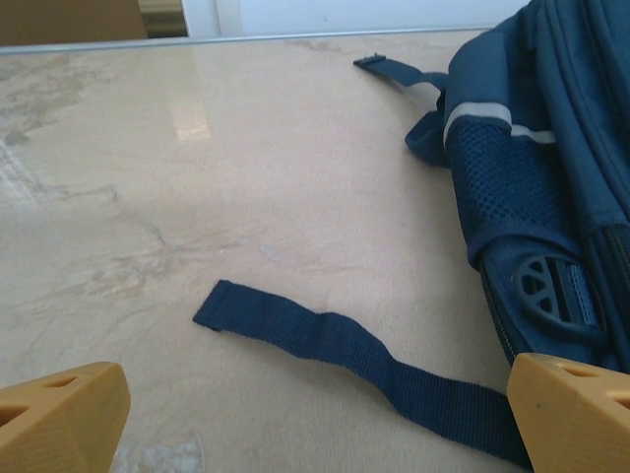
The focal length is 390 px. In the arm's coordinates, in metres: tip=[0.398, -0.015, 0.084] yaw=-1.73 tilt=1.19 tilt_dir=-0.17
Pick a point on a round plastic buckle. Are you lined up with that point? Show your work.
Round plastic buckle: pixel (546, 286)
Going straight down, the gripper lands at: (316, 448)
Gap right in the picture ~ 0.083 m
Gap up in the picture ~ 0.044 m
Picture right, in the arm's axes = (cos(yaw), sin(yaw)) = (cos(-1.73), sin(-1.73)) = (-0.159, -0.987)
Picture up, in the arm's axes = (-sin(yaw), cos(yaw)) = (0.987, -0.159)
Move = gap right * picture right + gap up * picture up = 0.083 * (-0.159, -0.987) + 0.044 * (0.987, -0.159) = (0.030, -0.089) m
Goal = tip + move = (0.398, -0.015) + (0.030, -0.089) = (0.428, -0.104) m
Distance to move = sqrt(0.030**2 + (-0.089)**2) = 0.094 m
Lined up (within 0.02 m)? 0.094 >= 0.02, so no
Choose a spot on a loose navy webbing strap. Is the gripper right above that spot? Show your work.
Loose navy webbing strap: pixel (335, 345)
Going straight down, the gripper lands at: (316, 448)
Gap right in the picture ~ 0.007 m
Gap up in the picture ~ 0.037 m
Picture right, in the arm's axes = (cos(yaw), sin(yaw)) = (cos(-1.73), sin(-1.73)) = (-0.159, -0.987)
Picture up, in the arm's axes = (-sin(yaw), cos(yaw)) = (0.987, -0.159)
Move = gap right * picture right + gap up * picture up = 0.007 * (-0.159, -0.987) + 0.037 * (0.987, -0.159) = (0.035, -0.013) m
Goal = tip + move = (0.398, -0.015) + (0.035, -0.013) = (0.433, -0.028) m
Distance to move = sqrt(0.035**2 + (-0.013)**2) = 0.037 m
Lined up (within 0.02 m)? 0.037 >= 0.02, so no
